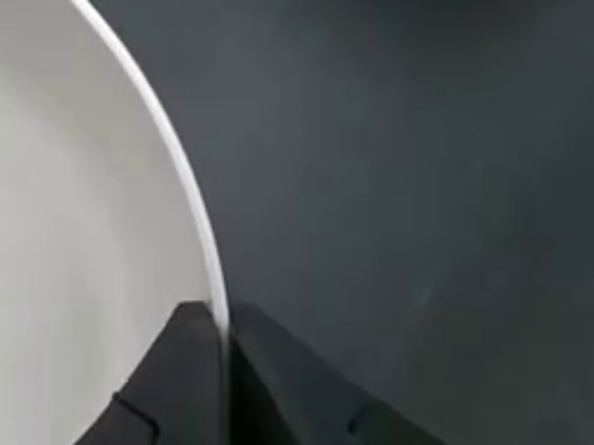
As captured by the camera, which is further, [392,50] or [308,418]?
[392,50]

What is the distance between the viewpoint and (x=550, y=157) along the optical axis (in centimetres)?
23.9

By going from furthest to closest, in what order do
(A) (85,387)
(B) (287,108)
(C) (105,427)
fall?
(B) (287,108), (A) (85,387), (C) (105,427)

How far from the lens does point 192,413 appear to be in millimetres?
71

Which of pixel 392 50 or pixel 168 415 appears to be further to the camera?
pixel 392 50

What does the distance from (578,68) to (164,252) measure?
0.550ft

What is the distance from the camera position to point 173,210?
0.118m

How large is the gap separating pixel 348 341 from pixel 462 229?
1.85 inches

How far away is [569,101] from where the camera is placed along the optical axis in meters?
0.244

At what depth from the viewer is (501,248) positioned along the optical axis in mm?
230

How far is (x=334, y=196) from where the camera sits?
221mm

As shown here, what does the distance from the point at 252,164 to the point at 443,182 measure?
0.056 metres

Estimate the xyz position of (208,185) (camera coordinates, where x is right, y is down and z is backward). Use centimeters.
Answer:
(-2.6, -1.1, -21.4)

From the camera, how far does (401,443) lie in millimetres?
68

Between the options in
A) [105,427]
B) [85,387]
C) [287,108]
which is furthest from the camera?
[287,108]

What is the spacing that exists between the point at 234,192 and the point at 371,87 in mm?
53

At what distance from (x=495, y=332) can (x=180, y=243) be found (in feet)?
0.428

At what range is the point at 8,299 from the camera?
0.148 meters

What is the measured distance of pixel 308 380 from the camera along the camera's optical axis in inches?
3.14

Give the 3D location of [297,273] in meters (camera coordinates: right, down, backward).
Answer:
(-0.001, 0.014, -0.215)

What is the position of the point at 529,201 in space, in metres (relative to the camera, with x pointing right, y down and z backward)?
(0.066, -0.006, -0.235)

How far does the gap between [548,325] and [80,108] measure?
15.3 cm

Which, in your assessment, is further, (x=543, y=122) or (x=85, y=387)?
(x=543, y=122)
